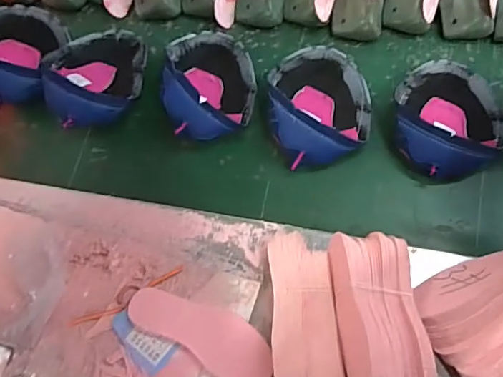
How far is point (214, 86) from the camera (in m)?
0.65
